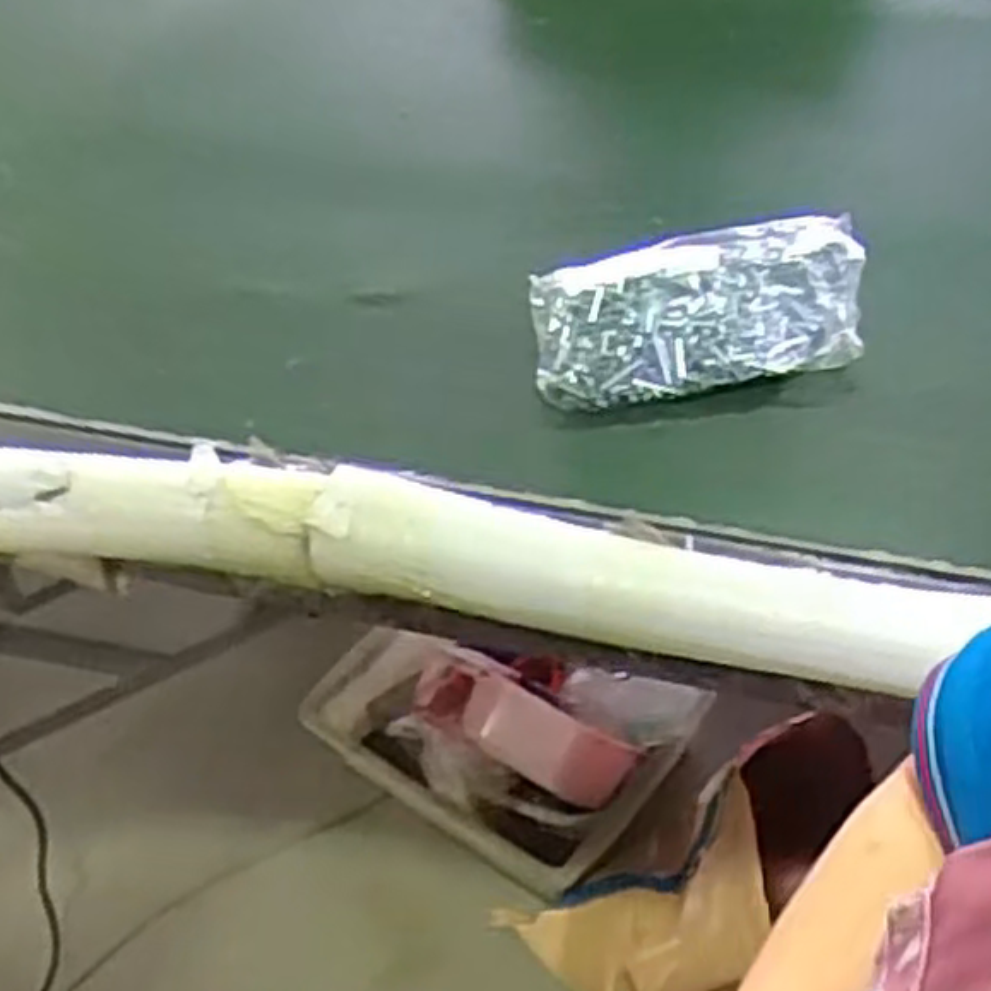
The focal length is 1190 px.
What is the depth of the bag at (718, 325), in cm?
100.2
